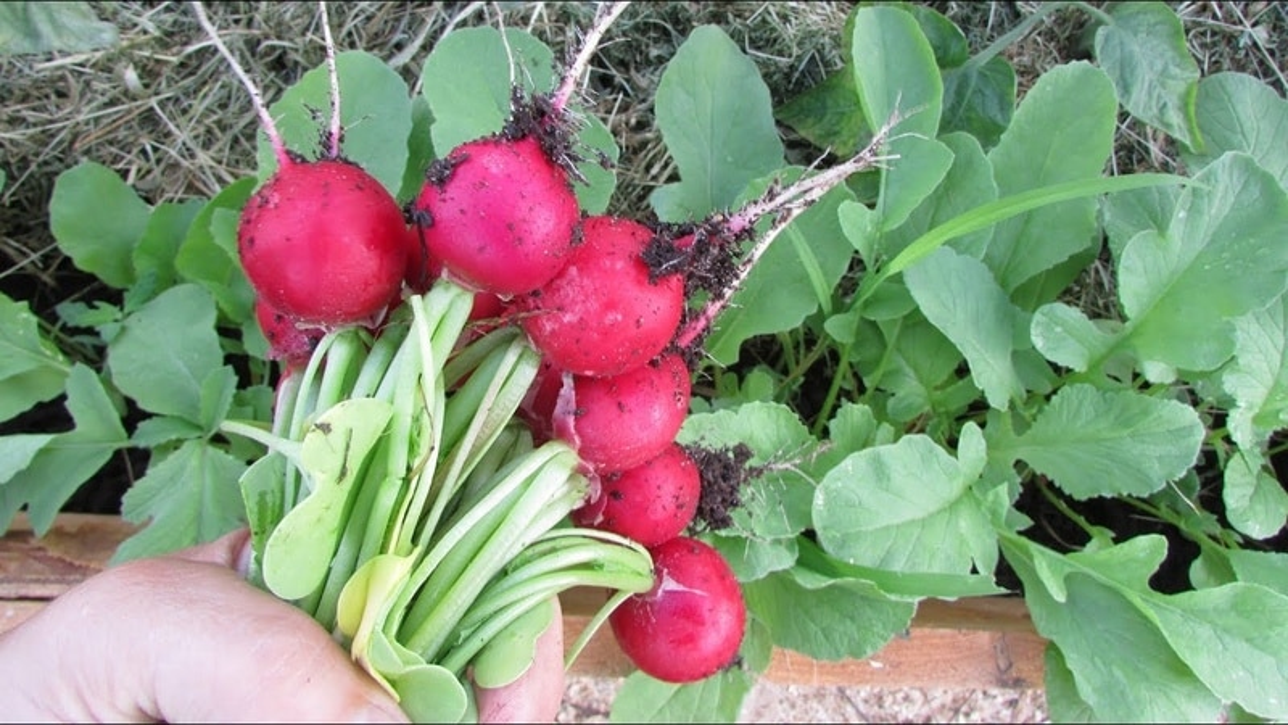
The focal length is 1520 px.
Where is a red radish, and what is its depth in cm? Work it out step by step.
Location: (324, 242)
Edge pixels: (253, 195), (398, 294)
Apparent size = √((398 − 253)² + (294 − 195)²) = 176 px
Actual size ≈ 3.8 cm
Depth = focal length × actual size / apparent size = 1520 × 3.8 / 176 = 32.8 cm
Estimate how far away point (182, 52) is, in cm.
45.8
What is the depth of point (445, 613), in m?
0.334
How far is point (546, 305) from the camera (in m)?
0.338
